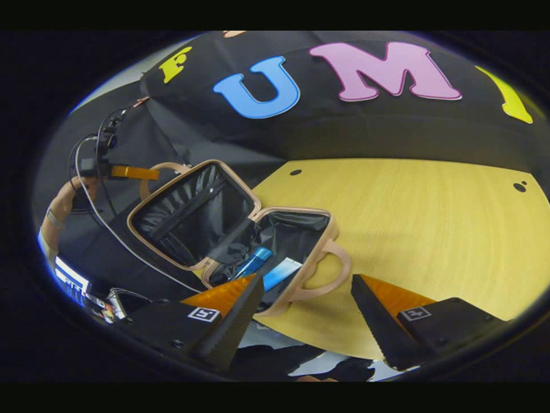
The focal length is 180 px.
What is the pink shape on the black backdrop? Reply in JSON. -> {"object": "letter M"}
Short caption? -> Robot grippers near an open case
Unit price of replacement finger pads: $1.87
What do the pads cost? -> $1.87 each
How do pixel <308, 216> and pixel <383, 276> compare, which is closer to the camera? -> Pixel <383, 276>
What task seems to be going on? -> Packing or unpacking a small case
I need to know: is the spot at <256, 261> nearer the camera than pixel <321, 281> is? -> Nope
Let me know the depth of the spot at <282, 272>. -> 345 mm
